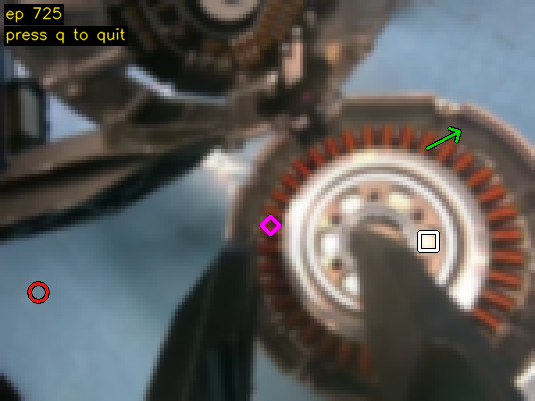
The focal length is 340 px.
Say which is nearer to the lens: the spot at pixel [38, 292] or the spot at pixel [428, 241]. spot at pixel [428, 241]
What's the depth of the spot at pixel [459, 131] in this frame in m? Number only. 0.114
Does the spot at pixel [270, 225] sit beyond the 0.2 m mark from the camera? No.
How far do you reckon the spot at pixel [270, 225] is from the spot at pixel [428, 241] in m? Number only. 0.050
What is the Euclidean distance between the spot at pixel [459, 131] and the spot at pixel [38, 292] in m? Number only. 0.217
